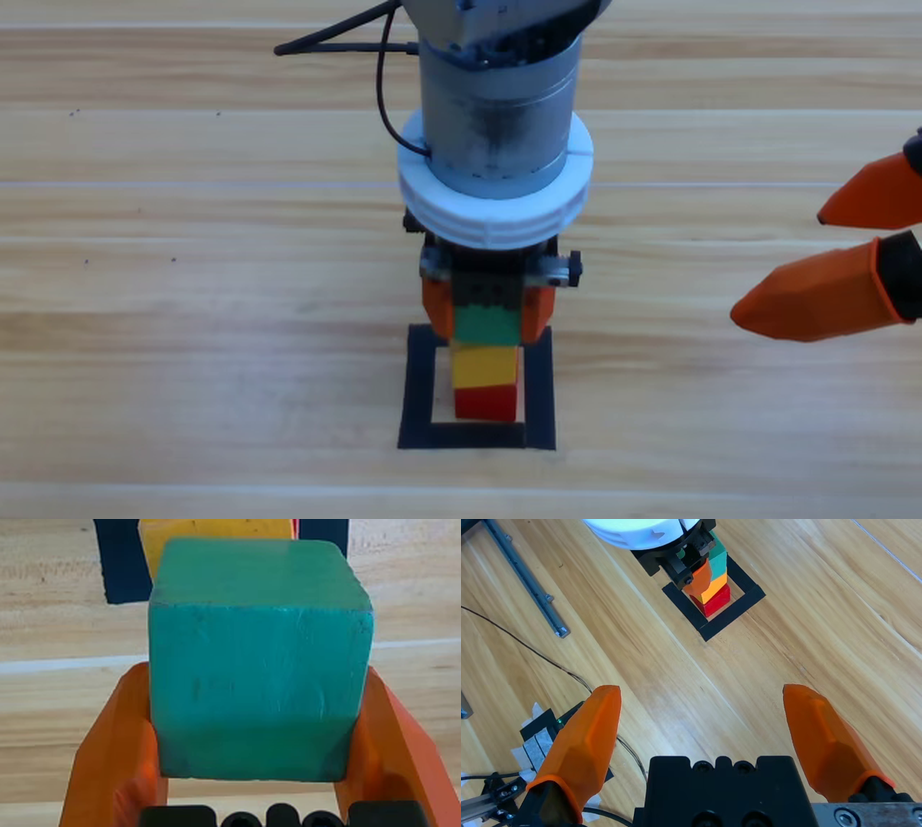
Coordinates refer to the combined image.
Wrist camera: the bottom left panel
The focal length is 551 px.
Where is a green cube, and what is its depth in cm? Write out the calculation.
Position in the image: (260, 660)
Opposite edges: (150, 653), (370, 657)
Size in the image = sqrt((370 - 150)^2 + (657 - 653)^2) = 220 px
Actual size: about 4.0 cm
Depth = focal length * actual size / size in the image = 551 * 4.0 / 220 = 10.0 cm
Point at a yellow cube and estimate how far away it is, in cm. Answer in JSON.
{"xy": [222, 519], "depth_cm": 13.8}
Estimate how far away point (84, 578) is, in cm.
23.3
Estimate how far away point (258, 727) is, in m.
0.108
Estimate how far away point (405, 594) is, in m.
0.233
